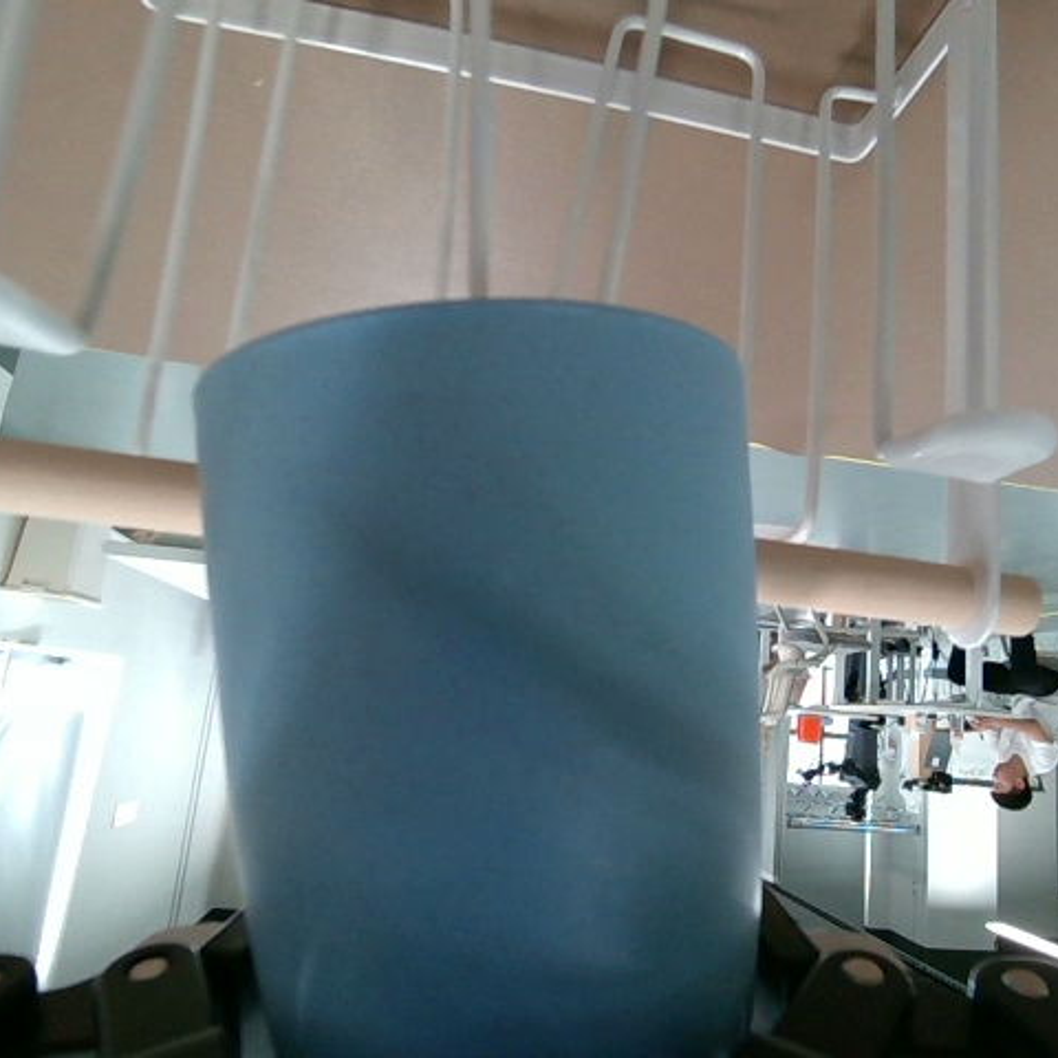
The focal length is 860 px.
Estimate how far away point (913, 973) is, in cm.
11.0
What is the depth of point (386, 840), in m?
0.091
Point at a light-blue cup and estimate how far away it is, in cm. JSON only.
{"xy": [479, 686], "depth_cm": 8.9}
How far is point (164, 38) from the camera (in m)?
0.256
